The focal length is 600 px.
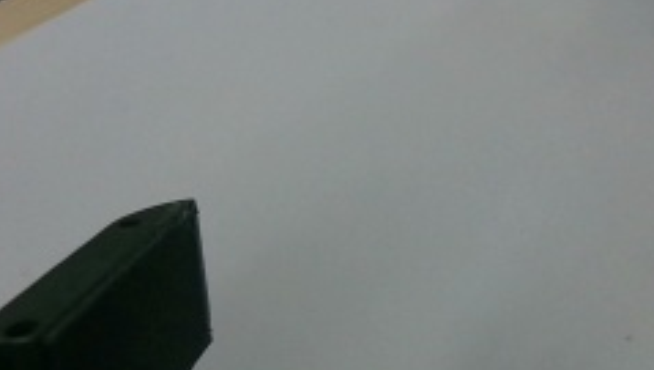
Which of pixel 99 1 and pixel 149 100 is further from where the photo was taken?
pixel 99 1

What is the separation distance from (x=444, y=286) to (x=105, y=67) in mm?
224

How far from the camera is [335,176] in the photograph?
25.2 centimetres

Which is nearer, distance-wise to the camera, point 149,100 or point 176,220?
point 176,220

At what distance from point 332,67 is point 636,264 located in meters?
0.174

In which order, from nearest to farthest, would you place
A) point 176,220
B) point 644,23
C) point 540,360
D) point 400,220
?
point 176,220 < point 540,360 < point 400,220 < point 644,23

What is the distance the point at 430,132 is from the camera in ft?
0.854

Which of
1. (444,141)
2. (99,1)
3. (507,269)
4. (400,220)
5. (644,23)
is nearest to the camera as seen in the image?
(507,269)

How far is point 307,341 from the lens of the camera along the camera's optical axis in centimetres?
20.3

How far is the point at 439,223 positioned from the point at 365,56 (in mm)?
116

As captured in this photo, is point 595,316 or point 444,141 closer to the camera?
point 595,316

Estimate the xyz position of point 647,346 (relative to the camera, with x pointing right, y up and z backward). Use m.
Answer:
(0.103, -0.052, -0.178)

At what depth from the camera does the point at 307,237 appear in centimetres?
23.3

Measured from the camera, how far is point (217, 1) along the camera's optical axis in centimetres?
36.4

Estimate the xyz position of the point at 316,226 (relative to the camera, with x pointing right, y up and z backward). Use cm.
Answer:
(-0.3, -1.6, -23.6)

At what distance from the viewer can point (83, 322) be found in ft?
0.227

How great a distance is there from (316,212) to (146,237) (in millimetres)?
158

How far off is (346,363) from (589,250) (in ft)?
0.314

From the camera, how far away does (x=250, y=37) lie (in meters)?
0.333

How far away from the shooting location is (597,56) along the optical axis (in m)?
0.277

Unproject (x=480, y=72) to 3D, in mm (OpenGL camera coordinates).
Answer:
(75, 55, -283)

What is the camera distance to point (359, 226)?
0.232 meters

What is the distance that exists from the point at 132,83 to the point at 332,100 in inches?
4.19
